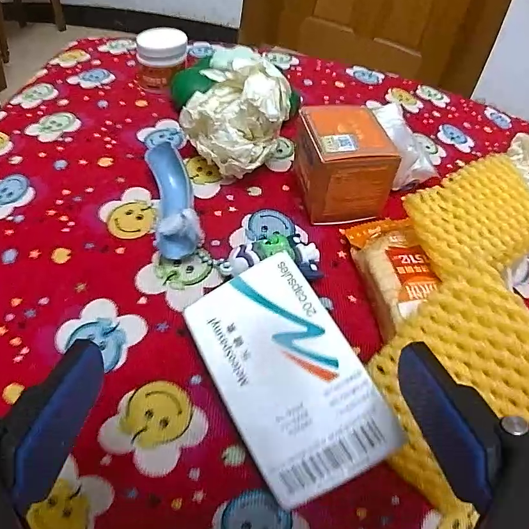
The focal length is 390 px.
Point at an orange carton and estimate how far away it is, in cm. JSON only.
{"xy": [348, 161], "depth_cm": 18.3}
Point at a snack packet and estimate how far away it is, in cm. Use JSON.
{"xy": [399, 273], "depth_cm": 17.4}
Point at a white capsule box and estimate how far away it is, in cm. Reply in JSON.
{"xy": [290, 382], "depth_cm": 12.9}
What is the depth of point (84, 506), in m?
0.110
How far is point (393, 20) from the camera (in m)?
1.396
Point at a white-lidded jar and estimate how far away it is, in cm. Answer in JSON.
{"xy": [162, 59], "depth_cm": 27.0}
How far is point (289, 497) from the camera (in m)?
0.109
